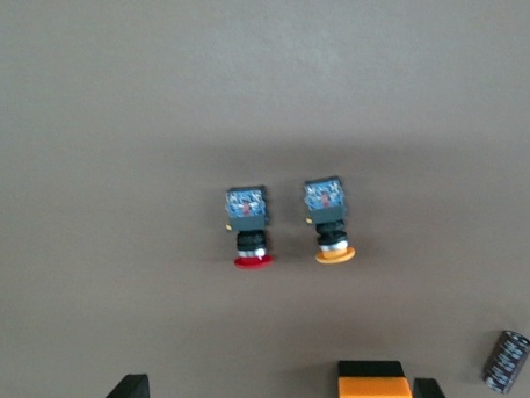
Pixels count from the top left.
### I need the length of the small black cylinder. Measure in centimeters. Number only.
6.8

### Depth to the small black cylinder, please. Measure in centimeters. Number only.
47.5

